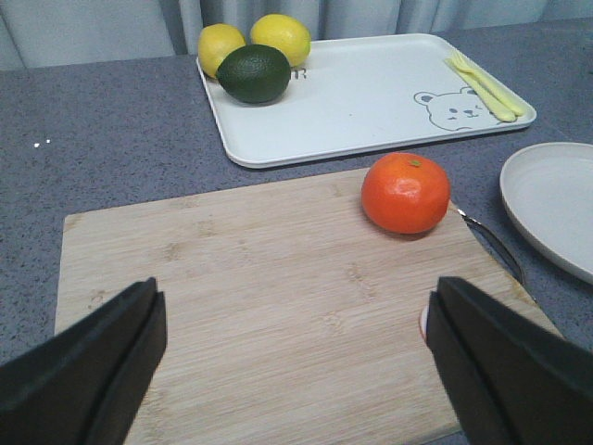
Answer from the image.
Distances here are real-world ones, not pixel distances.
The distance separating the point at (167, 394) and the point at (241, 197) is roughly 180 mm.
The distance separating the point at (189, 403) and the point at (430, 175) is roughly 234 mm.
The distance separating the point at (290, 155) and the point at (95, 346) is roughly 404 mm.
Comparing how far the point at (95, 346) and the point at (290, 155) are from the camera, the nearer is the point at (95, 346).
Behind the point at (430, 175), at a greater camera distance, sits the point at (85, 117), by 157 mm.
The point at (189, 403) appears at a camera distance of 267 mm.
